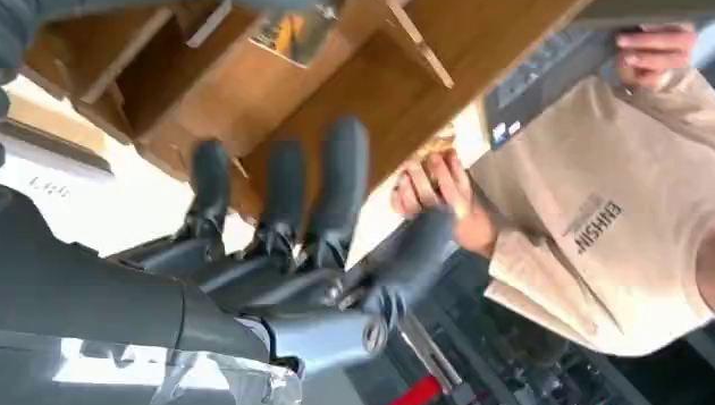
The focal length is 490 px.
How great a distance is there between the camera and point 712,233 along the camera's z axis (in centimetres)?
70.6

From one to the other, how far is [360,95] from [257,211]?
6.9cm

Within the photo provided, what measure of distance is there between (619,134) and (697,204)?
14.4 cm

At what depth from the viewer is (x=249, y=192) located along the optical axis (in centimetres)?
22.1

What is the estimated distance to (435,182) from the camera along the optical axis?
0.55 m

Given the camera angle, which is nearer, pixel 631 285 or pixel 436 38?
pixel 436 38

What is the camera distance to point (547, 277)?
0.75 metres

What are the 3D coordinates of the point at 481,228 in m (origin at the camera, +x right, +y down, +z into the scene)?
(0.185, 0.038, 0.748)

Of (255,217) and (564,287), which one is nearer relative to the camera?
(255,217)

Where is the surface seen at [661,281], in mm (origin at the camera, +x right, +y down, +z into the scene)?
(423, 111, 707)

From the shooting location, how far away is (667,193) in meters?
0.73

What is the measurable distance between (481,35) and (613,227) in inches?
24.94

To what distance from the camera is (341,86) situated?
0.23 m

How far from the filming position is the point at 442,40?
213 millimetres

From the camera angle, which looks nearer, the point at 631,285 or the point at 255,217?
the point at 255,217

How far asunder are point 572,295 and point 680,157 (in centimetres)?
26.1

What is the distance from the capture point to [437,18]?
21.7 centimetres

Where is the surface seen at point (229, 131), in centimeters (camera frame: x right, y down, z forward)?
(-5.9, -3.3, 22.4)

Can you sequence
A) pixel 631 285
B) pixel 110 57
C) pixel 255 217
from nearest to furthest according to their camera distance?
pixel 110 57
pixel 255 217
pixel 631 285

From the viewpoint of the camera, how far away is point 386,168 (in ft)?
0.68

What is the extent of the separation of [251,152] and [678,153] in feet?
2.41

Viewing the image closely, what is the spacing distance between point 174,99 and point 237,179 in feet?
0.21

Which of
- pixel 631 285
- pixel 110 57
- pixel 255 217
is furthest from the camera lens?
pixel 631 285
